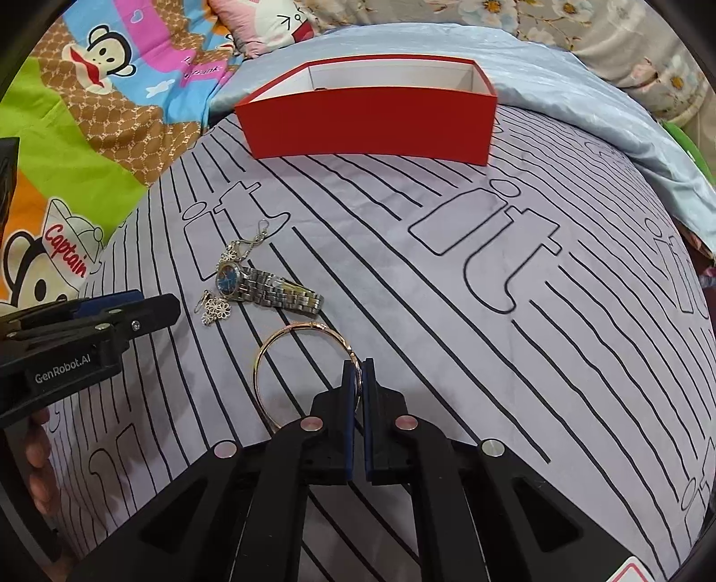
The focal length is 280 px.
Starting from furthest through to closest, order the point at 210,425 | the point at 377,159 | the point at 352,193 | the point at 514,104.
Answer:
1. the point at 514,104
2. the point at 377,159
3. the point at 352,193
4. the point at 210,425

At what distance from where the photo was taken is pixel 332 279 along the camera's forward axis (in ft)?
0.519

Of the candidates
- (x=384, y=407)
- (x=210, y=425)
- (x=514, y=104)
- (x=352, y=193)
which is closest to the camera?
(x=384, y=407)

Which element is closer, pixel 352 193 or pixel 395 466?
pixel 395 466

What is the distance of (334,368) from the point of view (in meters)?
0.132

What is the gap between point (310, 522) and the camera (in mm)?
94

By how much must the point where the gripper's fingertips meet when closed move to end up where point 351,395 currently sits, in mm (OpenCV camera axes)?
(-4, -3, -33)

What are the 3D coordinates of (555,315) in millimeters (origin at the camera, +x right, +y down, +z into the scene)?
(110, 8, 128)

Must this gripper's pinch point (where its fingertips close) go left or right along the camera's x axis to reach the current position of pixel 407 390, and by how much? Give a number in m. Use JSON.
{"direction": "right", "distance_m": 0.021}

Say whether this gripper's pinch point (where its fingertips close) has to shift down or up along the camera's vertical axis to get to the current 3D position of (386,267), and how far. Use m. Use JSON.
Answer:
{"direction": "up", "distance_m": 0.056}

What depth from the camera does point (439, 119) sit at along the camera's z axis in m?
0.174

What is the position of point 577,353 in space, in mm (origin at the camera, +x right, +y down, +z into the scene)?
(119, 28, 115)

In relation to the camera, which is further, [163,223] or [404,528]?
[163,223]

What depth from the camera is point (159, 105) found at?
303 mm

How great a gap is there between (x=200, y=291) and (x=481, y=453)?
18.3 cm

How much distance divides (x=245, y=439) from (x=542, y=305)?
0.173 metres

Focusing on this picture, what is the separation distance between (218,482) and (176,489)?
0.040 feet

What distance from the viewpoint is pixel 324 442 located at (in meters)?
0.073

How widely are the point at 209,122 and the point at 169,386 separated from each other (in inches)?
18.44

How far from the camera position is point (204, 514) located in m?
0.040

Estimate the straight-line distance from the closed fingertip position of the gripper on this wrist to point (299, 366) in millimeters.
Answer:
32

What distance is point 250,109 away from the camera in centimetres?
19.3

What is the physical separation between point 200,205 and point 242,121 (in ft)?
0.296

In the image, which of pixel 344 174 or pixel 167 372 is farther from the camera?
pixel 344 174

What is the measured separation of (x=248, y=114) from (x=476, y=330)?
256 mm

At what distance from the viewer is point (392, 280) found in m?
0.153

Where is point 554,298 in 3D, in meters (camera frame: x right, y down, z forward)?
(0.113, -0.002, 0.133)
